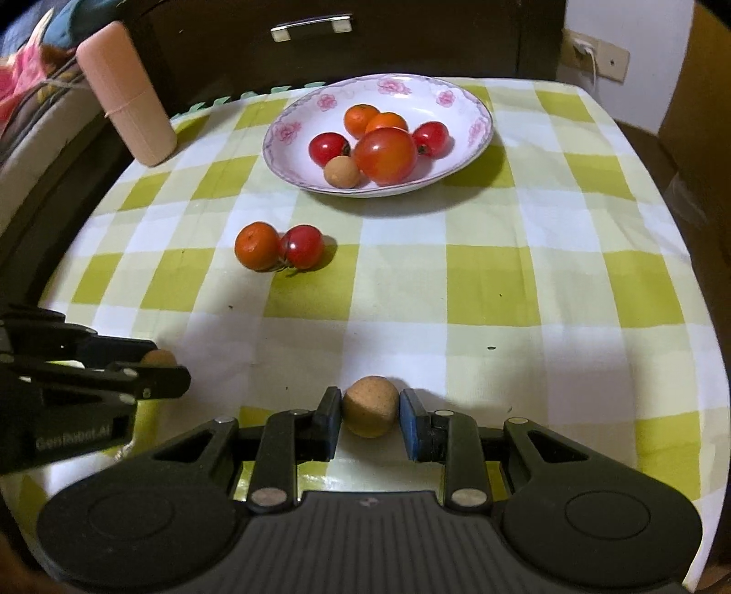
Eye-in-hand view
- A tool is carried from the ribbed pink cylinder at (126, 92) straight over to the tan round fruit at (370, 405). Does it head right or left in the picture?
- right
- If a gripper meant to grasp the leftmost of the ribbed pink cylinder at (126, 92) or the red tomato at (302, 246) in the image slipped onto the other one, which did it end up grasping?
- the red tomato
